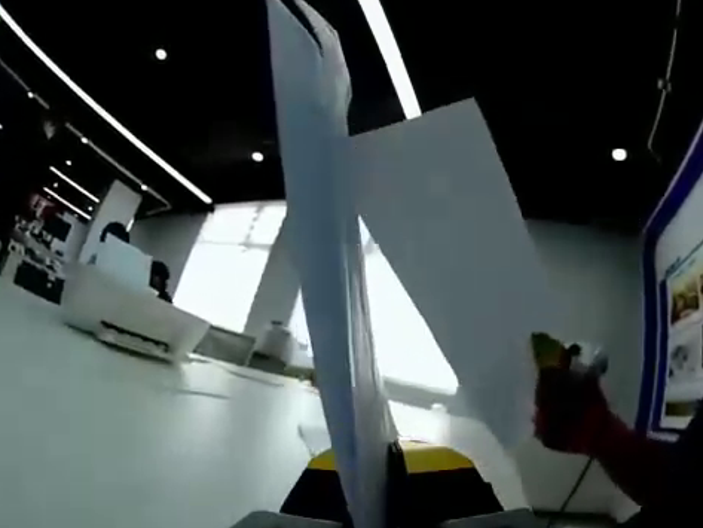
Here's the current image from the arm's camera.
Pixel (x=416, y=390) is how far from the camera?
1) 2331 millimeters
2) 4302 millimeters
1)
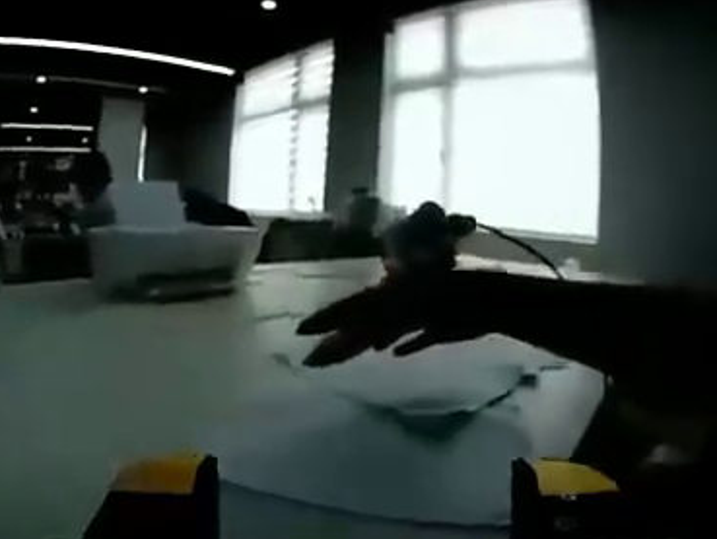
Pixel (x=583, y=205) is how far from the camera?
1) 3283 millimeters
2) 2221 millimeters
2)
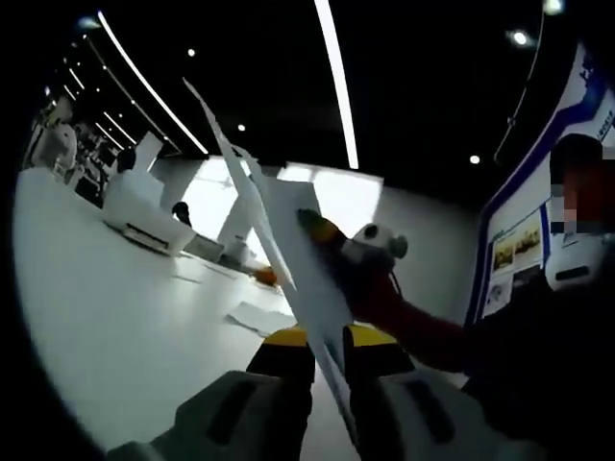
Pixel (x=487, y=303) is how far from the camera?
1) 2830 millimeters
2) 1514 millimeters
2)
